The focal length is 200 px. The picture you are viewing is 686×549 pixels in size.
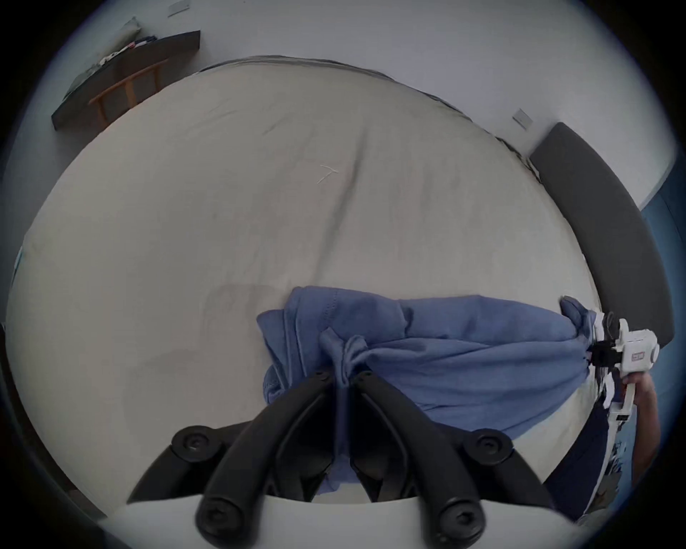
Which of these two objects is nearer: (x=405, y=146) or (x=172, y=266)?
(x=172, y=266)

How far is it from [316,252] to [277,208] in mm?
52

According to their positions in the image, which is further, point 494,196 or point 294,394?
point 494,196

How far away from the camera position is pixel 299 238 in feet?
0.479

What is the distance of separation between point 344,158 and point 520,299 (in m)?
0.278

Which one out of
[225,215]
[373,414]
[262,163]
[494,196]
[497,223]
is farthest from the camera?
[494,196]

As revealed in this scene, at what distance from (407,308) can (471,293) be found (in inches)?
3.19

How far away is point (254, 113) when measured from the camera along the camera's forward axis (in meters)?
0.223

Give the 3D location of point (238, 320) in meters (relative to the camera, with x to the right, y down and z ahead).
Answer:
(-0.064, 0.028, 0.111)

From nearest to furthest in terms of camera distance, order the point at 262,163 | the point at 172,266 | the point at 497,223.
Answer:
the point at 172,266 < the point at 262,163 < the point at 497,223

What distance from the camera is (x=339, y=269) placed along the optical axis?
0.471 feet

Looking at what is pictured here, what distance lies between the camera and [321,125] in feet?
0.769

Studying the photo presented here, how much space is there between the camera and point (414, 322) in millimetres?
136

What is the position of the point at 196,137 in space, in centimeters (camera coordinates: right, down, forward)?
(-18.9, -17.8, 17.6)

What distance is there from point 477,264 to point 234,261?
22.9 centimetres

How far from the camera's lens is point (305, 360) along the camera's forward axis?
10.6 centimetres

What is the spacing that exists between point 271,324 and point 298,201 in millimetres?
104

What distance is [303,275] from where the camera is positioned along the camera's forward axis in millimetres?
134

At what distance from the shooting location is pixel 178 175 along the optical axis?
144 mm

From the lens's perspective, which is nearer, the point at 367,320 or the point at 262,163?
the point at 367,320

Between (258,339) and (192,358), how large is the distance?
0.149 feet

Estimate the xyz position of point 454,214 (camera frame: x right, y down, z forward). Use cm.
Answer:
(13.5, -7.4, 21.7)

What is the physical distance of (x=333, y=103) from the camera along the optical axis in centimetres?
29.4
